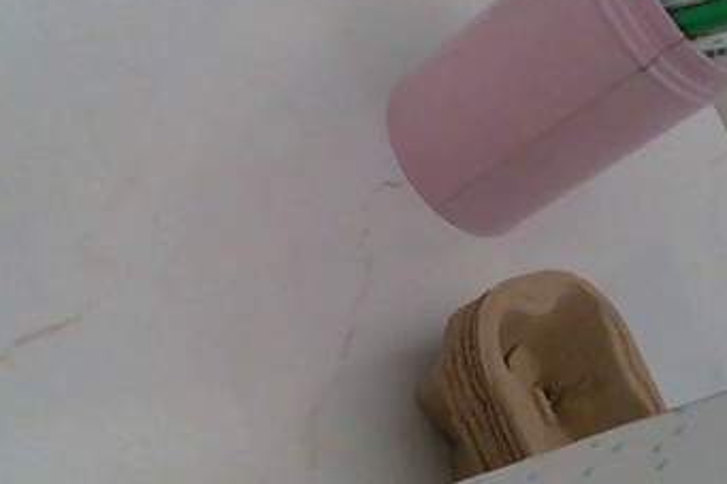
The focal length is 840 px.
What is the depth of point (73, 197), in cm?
31.8
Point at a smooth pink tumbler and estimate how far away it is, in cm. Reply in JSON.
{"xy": [576, 67], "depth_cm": 36.9}
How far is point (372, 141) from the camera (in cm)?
44.1
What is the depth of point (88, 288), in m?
0.307
